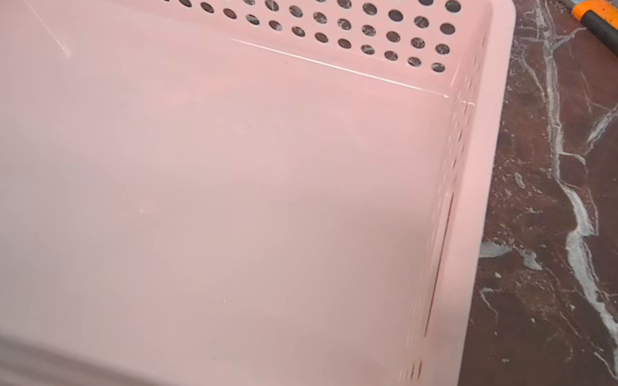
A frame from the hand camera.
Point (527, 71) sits 0.289 meters from the camera.
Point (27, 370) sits 0.251 meters from the camera.
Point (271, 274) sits 0.255 meters from the camera.
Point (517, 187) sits 0.260 meters from the camera.
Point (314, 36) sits 0.284 meters from the camera.
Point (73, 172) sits 0.288 meters from the camera.
